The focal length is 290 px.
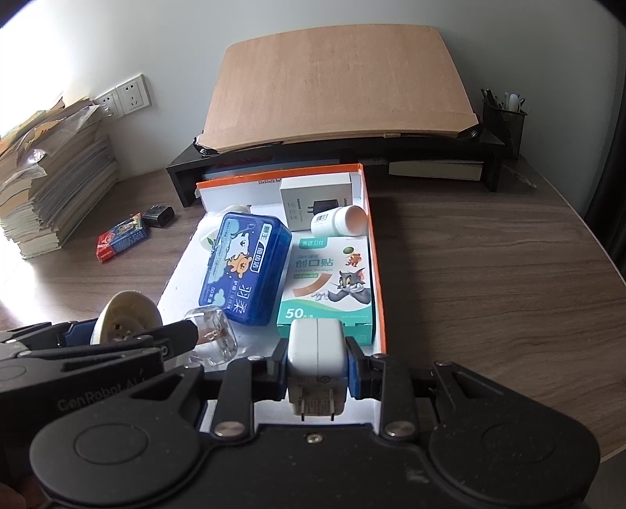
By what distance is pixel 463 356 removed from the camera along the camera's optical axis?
0.203 m

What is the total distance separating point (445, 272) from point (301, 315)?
0.152 metres

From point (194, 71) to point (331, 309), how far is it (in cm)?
56.2

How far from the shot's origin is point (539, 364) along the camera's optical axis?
0.592ft

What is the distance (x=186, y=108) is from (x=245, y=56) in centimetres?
19.7

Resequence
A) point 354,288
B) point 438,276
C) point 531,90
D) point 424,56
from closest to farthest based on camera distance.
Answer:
point 354,288
point 438,276
point 424,56
point 531,90

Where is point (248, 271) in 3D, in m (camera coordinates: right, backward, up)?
(-0.052, -0.227, 0.002)

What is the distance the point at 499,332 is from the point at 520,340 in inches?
0.89

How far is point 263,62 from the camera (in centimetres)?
38.6

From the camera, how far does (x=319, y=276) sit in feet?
0.782

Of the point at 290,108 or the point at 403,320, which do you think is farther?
the point at 290,108

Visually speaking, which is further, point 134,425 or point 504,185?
point 504,185

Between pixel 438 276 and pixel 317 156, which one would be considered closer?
pixel 438 276

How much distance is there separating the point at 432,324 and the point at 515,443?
0.638ft

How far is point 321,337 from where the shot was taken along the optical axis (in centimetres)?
11.9

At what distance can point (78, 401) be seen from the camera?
0.063 meters

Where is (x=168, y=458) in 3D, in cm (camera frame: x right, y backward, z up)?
(-2.8, -4.3, -3.6)

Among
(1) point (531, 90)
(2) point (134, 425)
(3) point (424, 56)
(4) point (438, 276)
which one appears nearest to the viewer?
(2) point (134, 425)

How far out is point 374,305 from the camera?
0.220m

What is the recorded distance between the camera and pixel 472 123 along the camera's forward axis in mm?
297

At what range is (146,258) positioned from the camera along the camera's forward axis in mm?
354

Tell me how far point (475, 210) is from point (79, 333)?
16.77 inches

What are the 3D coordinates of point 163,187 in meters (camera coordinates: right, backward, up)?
(-0.308, -0.523, 0.176)
